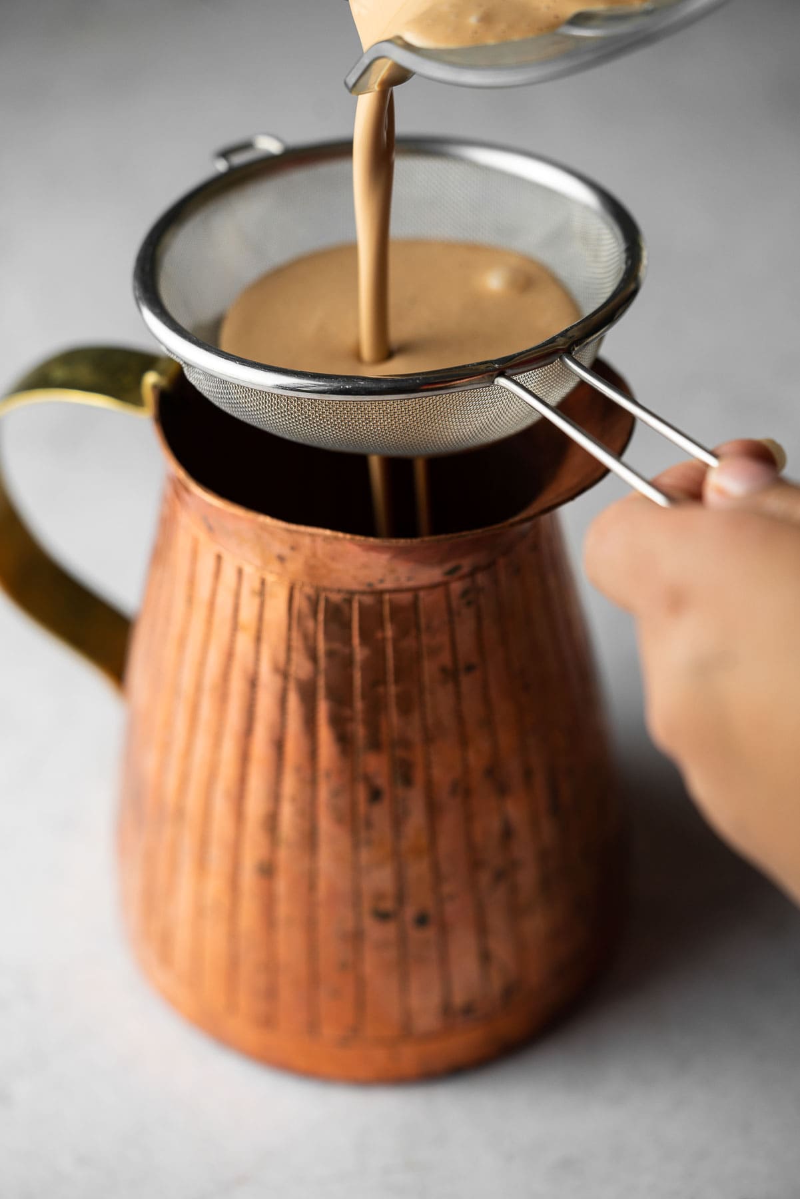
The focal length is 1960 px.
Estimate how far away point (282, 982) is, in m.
0.597
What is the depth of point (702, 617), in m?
0.439
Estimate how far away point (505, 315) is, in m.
0.555
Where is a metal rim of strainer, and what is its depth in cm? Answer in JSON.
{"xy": [385, 383], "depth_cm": 49.8}
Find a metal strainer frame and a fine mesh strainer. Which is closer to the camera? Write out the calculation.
Metal strainer frame: at (422, 389), depth ≈ 49.8 cm
Fine mesh strainer: at (422, 206), depth ≈ 61.3 cm
Depths: 49.8 < 61.3
Closer to the camera: metal strainer frame
